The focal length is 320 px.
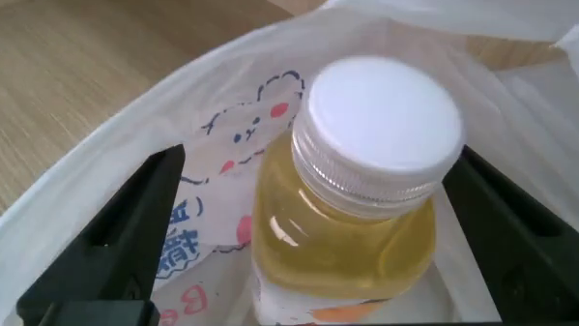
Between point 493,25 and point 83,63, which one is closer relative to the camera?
point 493,25

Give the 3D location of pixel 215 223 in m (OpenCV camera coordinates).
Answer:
(-0.051, 0.041, 0.212)

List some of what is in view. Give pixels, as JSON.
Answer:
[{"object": "bottle", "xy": [345, 242]}, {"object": "white cap", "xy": [379, 115]}]

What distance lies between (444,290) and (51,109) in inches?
14.59

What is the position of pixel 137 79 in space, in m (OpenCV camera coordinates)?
(-0.162, -0.089, 0.331)

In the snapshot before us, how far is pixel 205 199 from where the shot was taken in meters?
0.205

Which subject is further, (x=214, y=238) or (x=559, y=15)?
(x=214, y=238)

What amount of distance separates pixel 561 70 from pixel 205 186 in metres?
0.201

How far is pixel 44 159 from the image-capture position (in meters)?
0.264

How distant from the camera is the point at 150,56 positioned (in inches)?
13.96

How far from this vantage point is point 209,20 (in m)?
0.405

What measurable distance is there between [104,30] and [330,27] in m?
0.362

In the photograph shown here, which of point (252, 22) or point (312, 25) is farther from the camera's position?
point (252, 22)

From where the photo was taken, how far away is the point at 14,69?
32.5 centimetres

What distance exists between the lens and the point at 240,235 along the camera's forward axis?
21.8cm

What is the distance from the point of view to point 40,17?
38.2 centimetres

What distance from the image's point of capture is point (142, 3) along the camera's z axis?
0.417 meters

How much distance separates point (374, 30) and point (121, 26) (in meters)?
0.360
